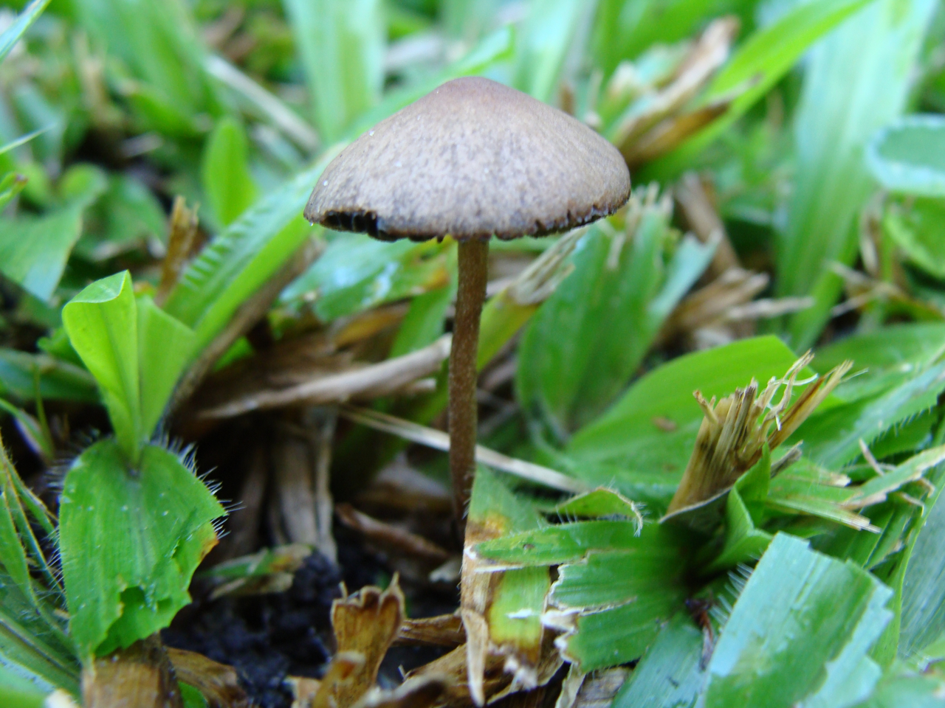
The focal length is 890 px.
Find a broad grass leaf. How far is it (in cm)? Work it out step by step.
Location: (603, 321)
Endpoints: (533, 419), (667, 215)
Apparent span = √((667 - 533)² + (419 - 215)²) = 244 px
Real span ≈ 3.2 cm
Depth = focal length × real span / apparent span = 890 × 3.2 / 244 = 11.7 cm
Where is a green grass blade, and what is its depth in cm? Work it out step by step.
Location: (678, 414)
Endpoints: (586, 481), (773, 337)
Apparent span = √((773 - 586)² + (481 - 337)²) = 236 px
Real span ≈ 2.6 cm
Depth = focal length × real span / apparent span = 890 × 2.6 / 236 = 9.8 cm
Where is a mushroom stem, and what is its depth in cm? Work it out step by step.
Location: (466, 372)
Endpoints: (461, 528), (472, 239)
Apparent span = √((472 - 461)² + (528 - 239)²) = 289 px
Real span ≈ 2.9 cm
Depth = focal length × real span / apparent span = 890 × 2.9 / 289 = 8.9 cm
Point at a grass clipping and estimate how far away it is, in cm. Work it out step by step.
Location: (748, 434)
Endpoints: (661, 520), (851, 361)
Apparent span = √((851 - 661)² + (520 - 361)²) = 248 px
Real span ≈ 2.3 cm
Depth = focal length × real span / apparent span = 890 × 2.3 / 248 = 8.3 cm
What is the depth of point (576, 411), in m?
0.119
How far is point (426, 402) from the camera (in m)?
0.106
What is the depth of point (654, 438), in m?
0.100
